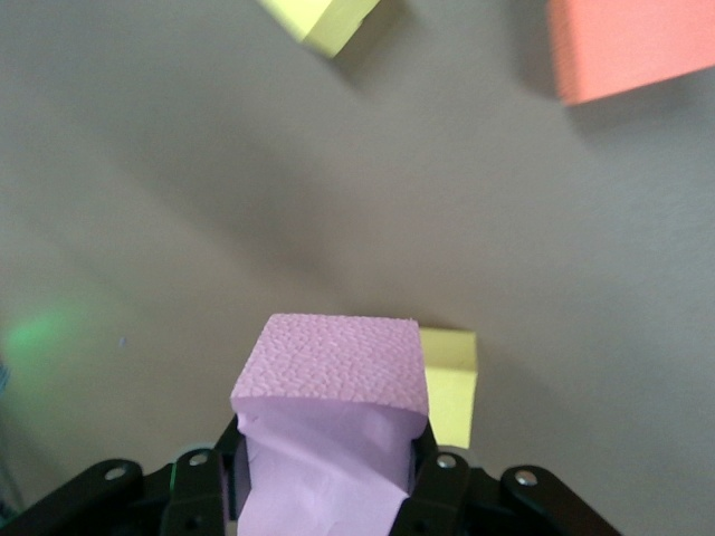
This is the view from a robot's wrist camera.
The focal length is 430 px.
Input: Give the depth of point (436,83) relative to the camera.
Output: 28 centimeters
Input: What distance is point (50,208) from the camera at?
Output: 38 centimeters
Input: I need to know which is nearer the camera, point (645,22) or point (248,507).
Output: point (248,507)
